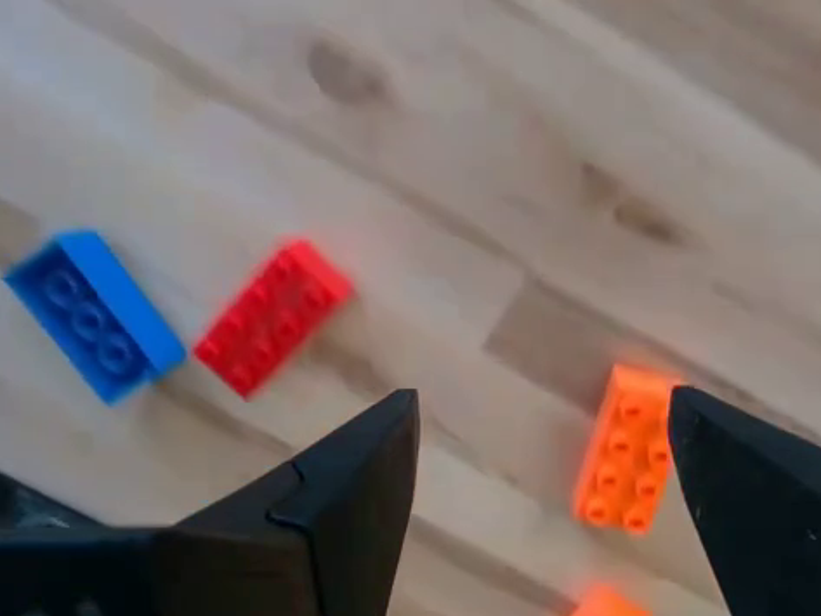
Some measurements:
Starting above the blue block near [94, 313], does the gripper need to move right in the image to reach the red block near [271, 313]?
Yes
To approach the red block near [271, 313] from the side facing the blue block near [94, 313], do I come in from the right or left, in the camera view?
Left
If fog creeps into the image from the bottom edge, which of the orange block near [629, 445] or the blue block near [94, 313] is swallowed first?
The orange block
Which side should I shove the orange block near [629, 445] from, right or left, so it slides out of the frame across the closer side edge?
Left
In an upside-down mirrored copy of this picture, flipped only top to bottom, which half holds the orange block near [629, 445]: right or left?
Right
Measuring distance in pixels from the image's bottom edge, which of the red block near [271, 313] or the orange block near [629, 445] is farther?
The red block
